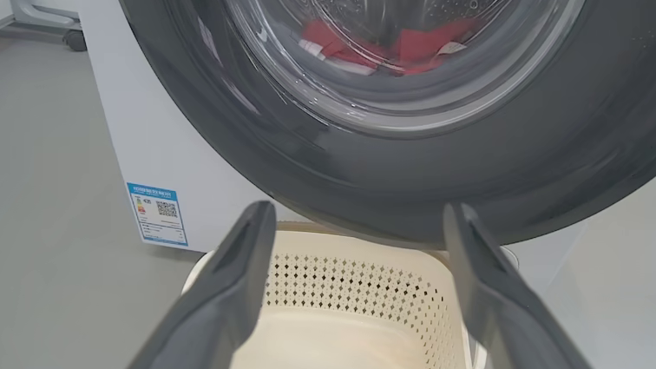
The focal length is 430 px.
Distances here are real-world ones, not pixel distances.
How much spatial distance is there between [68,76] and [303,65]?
0.78 m

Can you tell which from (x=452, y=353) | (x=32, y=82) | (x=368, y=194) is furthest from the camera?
(x=32, y=82)

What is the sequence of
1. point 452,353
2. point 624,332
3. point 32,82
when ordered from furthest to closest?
point 32,82, point 624,332, point 452,353

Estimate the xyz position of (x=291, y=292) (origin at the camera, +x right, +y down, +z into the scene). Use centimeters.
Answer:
(-4.3, 13.3, 53.1)

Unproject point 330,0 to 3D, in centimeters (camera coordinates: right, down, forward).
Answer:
(0.3, -18.1, 41.2)

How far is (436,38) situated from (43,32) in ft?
3.57

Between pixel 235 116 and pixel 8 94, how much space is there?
75.4 centimetres

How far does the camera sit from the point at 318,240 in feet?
1.61

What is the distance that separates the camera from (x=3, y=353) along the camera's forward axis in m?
0.50

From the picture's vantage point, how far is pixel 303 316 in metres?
0.54

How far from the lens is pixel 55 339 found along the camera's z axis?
0.51 metres

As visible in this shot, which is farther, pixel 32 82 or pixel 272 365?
pixel 32 82

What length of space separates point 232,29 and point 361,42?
12.7cm

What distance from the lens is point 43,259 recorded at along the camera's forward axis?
600mm

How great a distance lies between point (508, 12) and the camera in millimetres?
362

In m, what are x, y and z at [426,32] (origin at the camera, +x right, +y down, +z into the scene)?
(0.097, -0.150, 0.407)

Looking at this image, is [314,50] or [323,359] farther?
[323,359]

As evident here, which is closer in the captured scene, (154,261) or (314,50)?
(314,50)

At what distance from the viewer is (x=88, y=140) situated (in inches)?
31.69

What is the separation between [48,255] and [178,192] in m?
0.23

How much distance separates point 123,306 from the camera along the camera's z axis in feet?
1.82

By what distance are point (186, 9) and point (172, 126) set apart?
140 mm

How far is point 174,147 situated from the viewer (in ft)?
1.59
